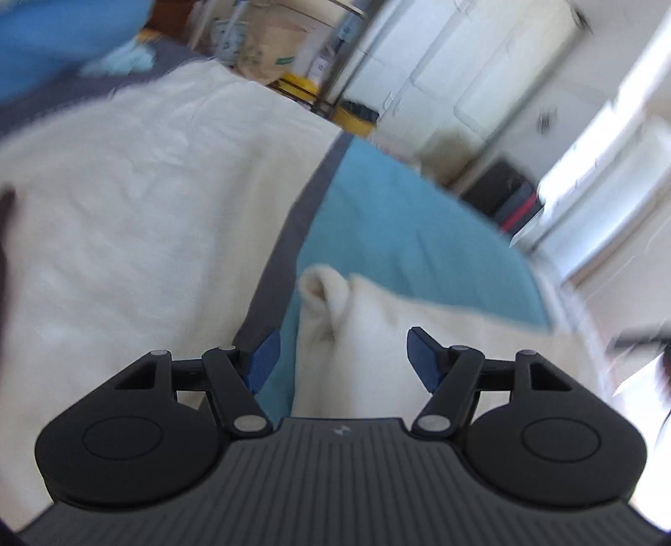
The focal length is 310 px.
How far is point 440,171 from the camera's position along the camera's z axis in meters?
1.960

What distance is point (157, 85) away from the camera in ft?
1.058

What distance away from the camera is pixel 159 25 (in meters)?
0.611

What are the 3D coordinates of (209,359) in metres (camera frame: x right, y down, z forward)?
(-0.041, 0.031, 0.090)

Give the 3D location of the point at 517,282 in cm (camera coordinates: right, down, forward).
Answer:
(32.2, 3.7, 50.6)

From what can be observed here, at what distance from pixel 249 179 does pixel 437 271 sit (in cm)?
24.5

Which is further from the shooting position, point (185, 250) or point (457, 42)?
point (457, 42)

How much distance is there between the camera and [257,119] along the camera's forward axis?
15.40 inches

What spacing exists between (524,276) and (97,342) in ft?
2.141

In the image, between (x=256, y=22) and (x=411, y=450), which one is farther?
(x=256, y=22)

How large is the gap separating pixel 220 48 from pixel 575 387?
65.21 inches

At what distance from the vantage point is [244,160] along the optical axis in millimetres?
319

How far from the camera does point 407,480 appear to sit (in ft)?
0.146

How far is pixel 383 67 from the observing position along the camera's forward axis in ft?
4.864

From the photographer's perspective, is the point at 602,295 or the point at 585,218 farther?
the point at 585,218

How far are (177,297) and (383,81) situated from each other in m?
1.744

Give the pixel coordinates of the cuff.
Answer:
(323,290)

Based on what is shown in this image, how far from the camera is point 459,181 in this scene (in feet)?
6.590
